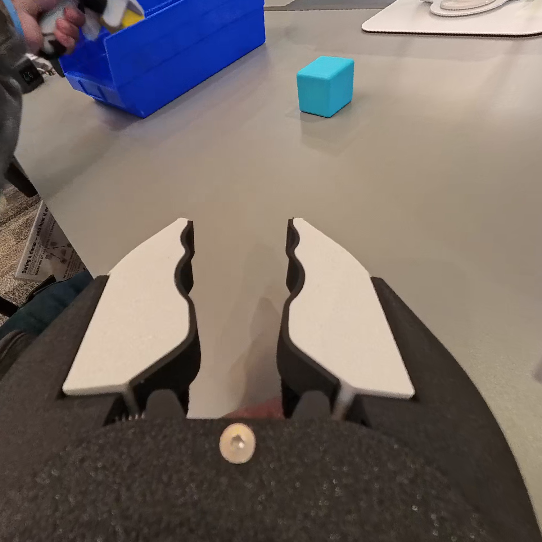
Judging by eye, the point at x=8, y=445 is 5 cm from the camera.
Between the point at x=496, y=43 and the point at x=490, y=423, the nearer to the camera turns out to be the point at x=490, y=423.
From where the picture was taken, the point at x=258, y=209 is about 24 cm away.
For the point at x=351, y=200 versus the point at x=46, y=240, the deeper object is the point at x=46, y=240.
